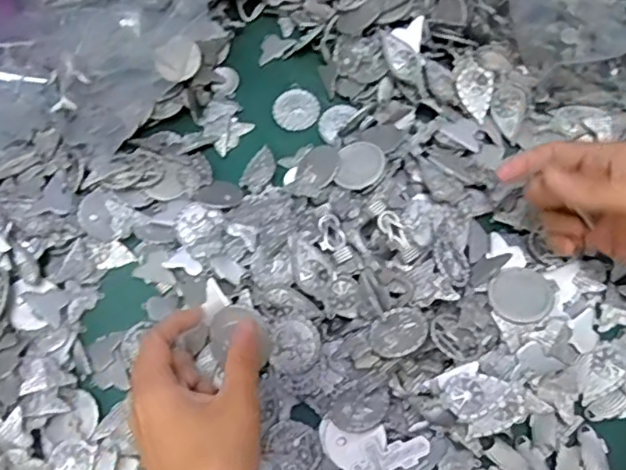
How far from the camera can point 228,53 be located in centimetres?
51.8

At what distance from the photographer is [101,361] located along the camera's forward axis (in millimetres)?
416

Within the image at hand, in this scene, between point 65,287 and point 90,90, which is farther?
point 90,90

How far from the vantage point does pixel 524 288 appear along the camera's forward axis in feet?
1.28

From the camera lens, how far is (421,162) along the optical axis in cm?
43.3

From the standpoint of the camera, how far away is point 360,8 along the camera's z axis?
0.47 meters

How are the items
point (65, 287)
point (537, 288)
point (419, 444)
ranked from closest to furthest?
1. point (419, 444)
2. point (537, 288)
3. point (65, 287)

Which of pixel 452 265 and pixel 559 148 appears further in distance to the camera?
pixel 452 265

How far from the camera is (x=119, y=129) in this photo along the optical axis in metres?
0.47

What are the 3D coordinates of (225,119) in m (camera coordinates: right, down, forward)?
(-0.072, -0.096, 0.486)

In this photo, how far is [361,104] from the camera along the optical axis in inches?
18.98

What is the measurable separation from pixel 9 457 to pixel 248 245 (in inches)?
7.85

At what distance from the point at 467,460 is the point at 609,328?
0.13 m

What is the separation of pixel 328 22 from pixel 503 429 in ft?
1.11

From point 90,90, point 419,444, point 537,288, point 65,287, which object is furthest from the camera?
point 90,90

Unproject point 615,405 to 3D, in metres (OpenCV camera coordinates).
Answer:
(0.190, 0.107, 0.369)

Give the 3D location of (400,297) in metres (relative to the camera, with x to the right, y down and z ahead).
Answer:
(0.057, 0.041, 0.385)

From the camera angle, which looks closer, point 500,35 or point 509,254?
point 509,254

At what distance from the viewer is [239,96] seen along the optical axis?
50.0 cm

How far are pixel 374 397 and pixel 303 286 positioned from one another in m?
0.08

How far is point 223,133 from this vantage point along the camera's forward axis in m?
0.48

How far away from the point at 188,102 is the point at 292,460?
0.29m

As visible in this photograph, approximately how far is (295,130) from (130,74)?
14.2cm
